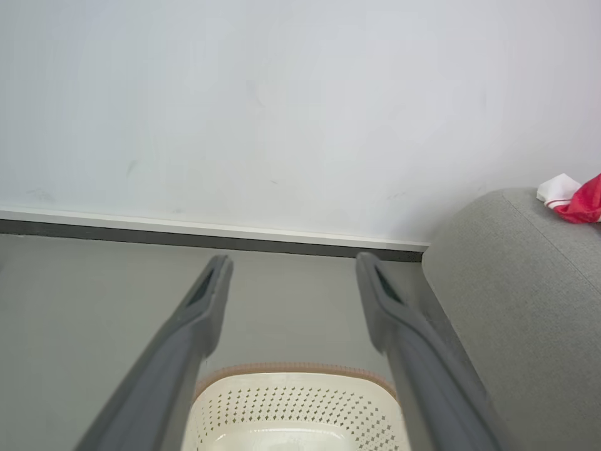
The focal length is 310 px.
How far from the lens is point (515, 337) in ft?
1.501

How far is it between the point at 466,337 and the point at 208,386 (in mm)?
449

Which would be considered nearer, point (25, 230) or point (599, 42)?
point (599, 42)

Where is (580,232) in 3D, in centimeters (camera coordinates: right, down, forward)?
(42.1, 1.0, 46.7)

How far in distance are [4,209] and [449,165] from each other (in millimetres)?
927

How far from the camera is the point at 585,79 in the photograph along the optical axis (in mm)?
593

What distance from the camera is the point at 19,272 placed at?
1.817 feet

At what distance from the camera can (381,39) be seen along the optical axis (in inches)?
19.66

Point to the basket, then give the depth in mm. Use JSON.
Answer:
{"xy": [292, 401], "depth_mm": 441}

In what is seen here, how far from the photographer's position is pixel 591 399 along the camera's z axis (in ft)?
1.168

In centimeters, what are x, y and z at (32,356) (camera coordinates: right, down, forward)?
(-43.4, 21.1, 45.3)

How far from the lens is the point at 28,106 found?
0.474m

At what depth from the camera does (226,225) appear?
69.6 cm

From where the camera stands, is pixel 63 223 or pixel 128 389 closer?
pixel 128 389

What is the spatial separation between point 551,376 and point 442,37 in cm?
52.9

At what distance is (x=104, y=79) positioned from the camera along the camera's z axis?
0.471m

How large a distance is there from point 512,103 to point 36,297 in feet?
3.183
